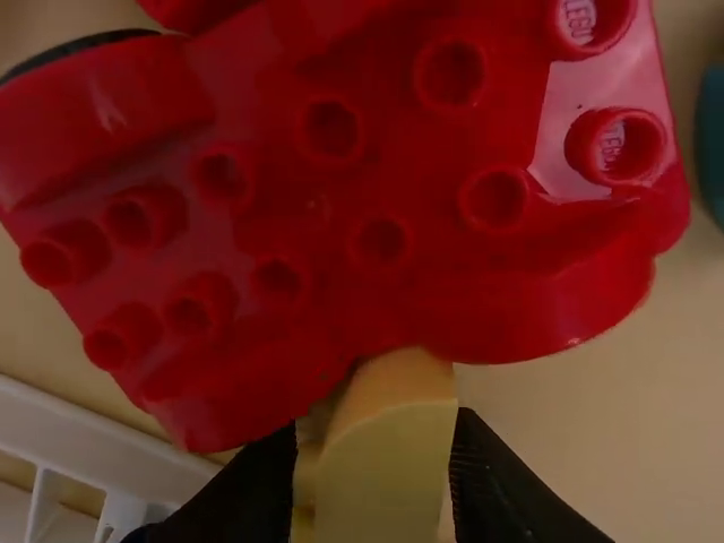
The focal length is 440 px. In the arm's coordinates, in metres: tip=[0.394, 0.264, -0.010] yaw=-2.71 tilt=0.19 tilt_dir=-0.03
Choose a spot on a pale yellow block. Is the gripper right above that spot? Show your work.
Pale yellow block: pixel (384, 481)
Where the gripper would land: (373, 436)
Gap right in the image ≈ 0.005 m
Gap up in the image ≈ 0.012 m (measured in the arm's xy plane; from this camera angle, the point appears below the landing spot)
Image right, in the arm's axes = (cos(yaw), sin(yaw)) = (cos(-2.71), sin(-2.71)) = (-0.908, -0.418)
Image up, in the arm's axes = (-sin(yaw), cos(yaw)) = (0.418, -0.908)
Move = gap right · image right + gap up · image up = 0.005 · (-0.908, -0.418) + 0.012 · (0.418, -0.908) = (0.000, -0.013) m
Goal = tip + move = (0.394, 0.264) + (0.000, -0.013) = (0.394, 0.251) m
Distance to move = √(0.000² + (-0.013)²) = 0.013 m
Lined up (within 0.02 m)? 0.013 < 0.02, so yes
